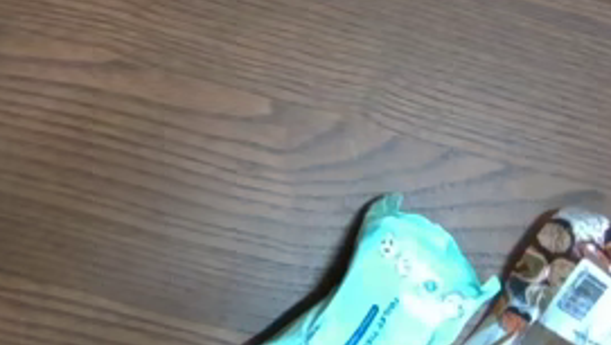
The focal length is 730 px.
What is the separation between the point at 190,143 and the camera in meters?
0.38

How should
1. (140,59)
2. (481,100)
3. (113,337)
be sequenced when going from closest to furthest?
(113,337) → (140,59) → (481,100)

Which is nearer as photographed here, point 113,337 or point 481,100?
point 113,337

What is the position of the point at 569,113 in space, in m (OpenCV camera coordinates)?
(0.142, -0.030, 0.418)

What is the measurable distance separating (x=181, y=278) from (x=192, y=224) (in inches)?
1.13

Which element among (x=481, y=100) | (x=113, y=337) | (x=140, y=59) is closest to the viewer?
(x=113, y=337)

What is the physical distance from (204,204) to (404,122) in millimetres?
116

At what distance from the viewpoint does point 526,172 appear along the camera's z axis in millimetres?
410

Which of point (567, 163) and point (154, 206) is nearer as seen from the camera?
point (154, 206)

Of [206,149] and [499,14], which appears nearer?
[206,149]

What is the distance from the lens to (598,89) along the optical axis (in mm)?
423

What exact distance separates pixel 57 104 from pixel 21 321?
0.11 m

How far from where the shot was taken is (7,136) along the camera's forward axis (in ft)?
1.21

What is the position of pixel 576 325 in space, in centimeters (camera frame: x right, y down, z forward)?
(13.1, 7.5, 36.2)

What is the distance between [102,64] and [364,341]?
19.5 cm

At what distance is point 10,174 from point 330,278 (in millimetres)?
174

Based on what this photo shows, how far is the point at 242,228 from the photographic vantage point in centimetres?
38.1

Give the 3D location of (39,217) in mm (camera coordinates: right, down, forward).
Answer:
(-137, 23, 366)

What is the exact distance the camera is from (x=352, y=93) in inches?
15.81

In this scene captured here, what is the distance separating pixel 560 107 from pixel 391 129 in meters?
0.10

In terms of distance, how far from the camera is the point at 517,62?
0.42 meters

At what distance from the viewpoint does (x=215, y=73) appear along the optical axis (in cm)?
39.2

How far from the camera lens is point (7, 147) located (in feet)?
1.21
